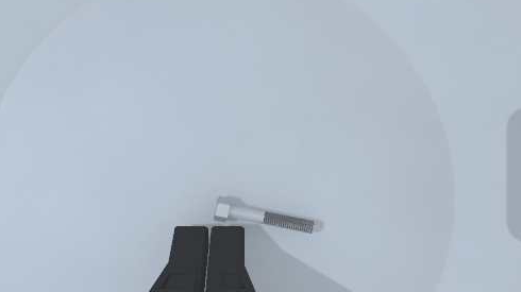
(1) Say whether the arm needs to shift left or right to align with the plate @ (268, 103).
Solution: Right.
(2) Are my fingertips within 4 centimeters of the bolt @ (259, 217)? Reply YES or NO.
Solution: YES
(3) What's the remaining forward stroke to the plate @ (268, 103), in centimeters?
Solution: Approximately 2.8 centimeters.
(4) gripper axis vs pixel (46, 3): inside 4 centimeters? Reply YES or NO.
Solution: NO
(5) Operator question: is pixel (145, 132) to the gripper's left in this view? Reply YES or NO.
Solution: YES
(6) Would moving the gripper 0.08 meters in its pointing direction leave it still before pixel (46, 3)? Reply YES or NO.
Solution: NO
